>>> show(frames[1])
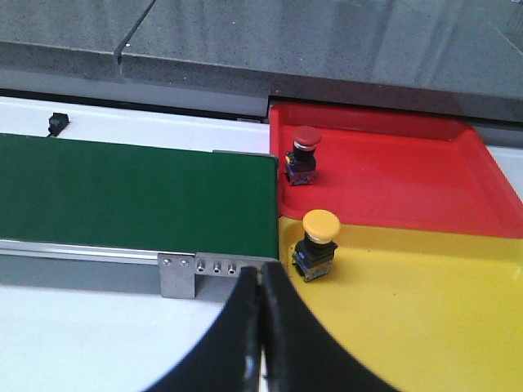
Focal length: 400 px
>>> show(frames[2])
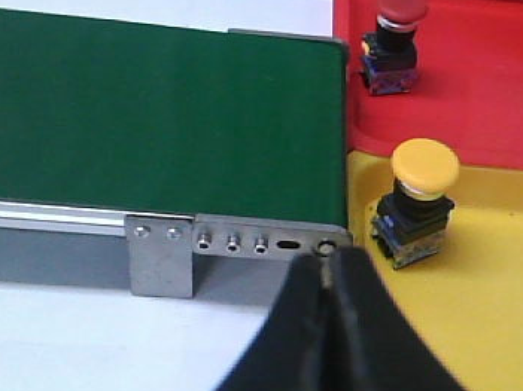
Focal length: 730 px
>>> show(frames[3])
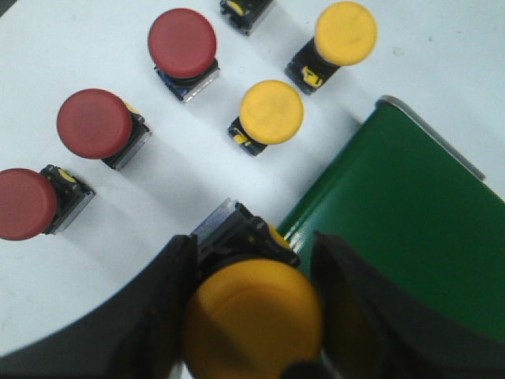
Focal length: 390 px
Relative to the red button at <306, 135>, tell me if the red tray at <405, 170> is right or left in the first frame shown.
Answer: right
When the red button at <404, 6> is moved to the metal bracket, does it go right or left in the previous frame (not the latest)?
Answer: left
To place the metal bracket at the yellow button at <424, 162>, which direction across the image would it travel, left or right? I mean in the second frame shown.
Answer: right
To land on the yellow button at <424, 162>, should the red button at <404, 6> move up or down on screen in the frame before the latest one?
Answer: down
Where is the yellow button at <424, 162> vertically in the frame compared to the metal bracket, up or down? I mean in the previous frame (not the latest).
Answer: up
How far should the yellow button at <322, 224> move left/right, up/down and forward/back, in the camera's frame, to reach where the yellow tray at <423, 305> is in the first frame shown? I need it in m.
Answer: right 0.110 metres, then down 0.087 metres, then forward 0.030 metres
